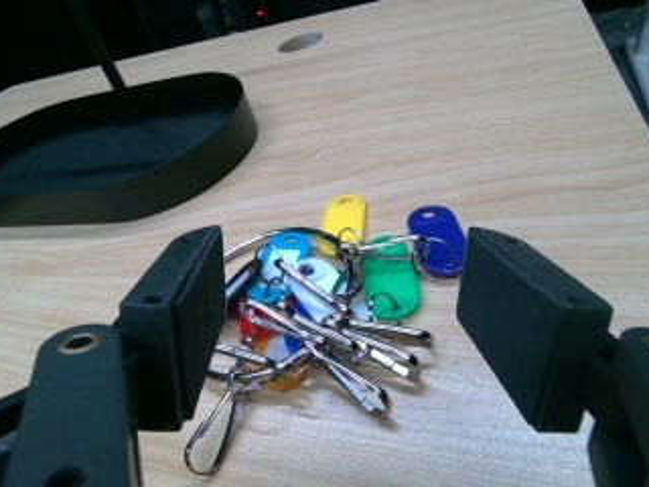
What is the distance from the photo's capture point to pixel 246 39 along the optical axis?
516 mm

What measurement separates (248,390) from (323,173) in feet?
0.472

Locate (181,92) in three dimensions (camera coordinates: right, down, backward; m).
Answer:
(-0.125, -0.132, -0.380)

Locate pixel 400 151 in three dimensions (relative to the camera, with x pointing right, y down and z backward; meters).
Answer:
(0.044, -0.054, -0.260)

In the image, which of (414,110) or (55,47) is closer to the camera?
(414,110)

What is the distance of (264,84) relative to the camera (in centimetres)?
39.6

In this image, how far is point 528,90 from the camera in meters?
0.274

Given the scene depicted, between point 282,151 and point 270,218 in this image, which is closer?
point 270,218

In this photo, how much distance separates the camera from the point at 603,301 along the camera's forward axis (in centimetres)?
7.2

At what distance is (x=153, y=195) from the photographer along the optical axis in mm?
270

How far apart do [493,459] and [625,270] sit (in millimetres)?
88

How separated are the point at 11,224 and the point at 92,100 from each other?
0.517ft

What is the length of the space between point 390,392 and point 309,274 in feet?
0.200

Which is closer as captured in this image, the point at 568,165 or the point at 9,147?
the point at 568,165

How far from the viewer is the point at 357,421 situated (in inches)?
5.87

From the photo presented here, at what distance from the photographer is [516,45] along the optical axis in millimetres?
322

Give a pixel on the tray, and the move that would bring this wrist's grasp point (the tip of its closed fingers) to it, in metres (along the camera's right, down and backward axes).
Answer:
(96, 157), offset (-0.201, -0.081, -0.258)

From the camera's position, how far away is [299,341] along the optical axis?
16.4 centimetres
